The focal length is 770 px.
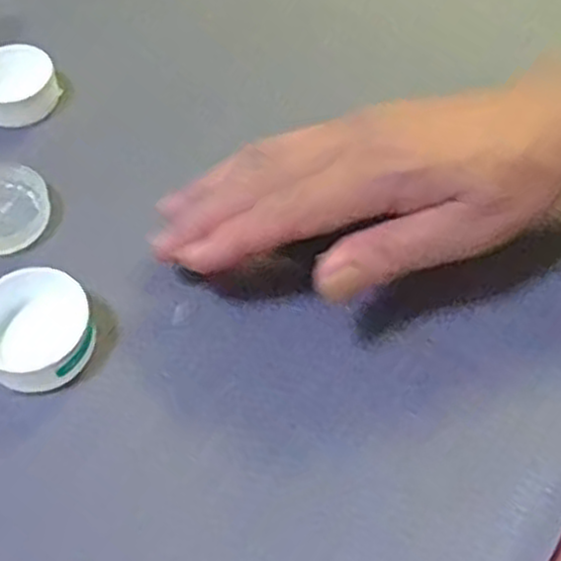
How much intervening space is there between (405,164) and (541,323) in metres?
0.091

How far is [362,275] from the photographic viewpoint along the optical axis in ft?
0.839

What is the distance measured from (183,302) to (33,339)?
0.195ft

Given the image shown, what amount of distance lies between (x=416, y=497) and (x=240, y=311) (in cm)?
8.9

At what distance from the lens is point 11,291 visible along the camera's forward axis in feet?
0.903

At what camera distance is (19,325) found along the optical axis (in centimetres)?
27.2

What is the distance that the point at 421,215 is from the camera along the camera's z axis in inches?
10.16

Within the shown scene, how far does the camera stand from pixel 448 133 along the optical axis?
26.1 cm

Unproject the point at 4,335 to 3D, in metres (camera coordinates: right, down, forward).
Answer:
(-0.098, 0.019, 0.270)

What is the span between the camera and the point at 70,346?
0.272 meters

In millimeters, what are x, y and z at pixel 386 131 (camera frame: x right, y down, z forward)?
(35, -50, 259)

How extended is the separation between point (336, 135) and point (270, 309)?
0.073 m

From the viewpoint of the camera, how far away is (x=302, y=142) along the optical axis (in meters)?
0.274

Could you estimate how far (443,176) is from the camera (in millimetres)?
254

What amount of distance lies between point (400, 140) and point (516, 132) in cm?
4.1

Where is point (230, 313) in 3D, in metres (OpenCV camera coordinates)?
(-0.020, 0.012, 0.300)

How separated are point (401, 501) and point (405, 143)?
0.123 meters

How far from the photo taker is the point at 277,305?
0.300 meters
